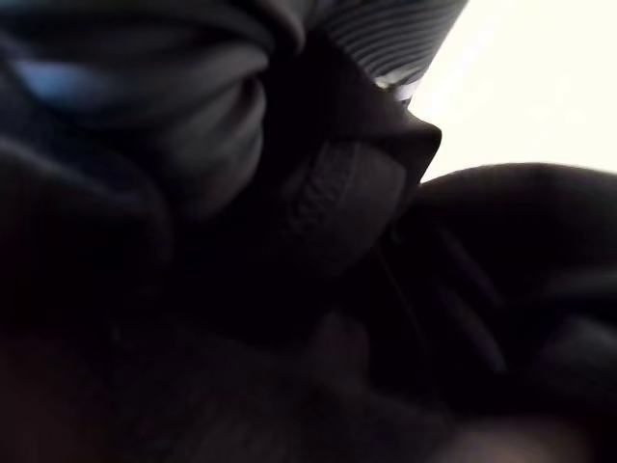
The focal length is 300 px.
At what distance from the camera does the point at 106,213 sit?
6.1 cm

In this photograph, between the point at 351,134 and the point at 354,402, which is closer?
the point at 354,402

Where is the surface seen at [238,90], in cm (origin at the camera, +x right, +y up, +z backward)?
(-1.4, 3.9, -7.6)

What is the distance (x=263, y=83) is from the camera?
0.08 metres

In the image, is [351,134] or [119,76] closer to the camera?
[119,76]

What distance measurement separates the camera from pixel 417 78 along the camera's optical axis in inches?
3.85

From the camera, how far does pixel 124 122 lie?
6.6 cm

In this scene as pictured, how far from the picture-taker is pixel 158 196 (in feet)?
0.20

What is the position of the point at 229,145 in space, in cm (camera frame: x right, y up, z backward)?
(-1.7, 2.6, -8.0)

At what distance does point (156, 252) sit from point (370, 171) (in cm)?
5.4

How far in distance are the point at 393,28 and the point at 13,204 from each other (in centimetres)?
9.6

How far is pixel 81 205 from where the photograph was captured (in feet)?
0.21

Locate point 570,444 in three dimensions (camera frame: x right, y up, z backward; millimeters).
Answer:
(62, -45, -67)

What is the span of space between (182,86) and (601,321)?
12.8 centimetres

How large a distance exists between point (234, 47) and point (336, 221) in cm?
4.5

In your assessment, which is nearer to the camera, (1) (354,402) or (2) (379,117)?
(1) (354,402)

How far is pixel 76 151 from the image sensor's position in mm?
65

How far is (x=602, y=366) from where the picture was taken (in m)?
0.07

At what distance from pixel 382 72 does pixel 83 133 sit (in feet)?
0.26

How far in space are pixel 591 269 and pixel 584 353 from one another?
0.05m

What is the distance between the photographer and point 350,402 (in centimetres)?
5.6
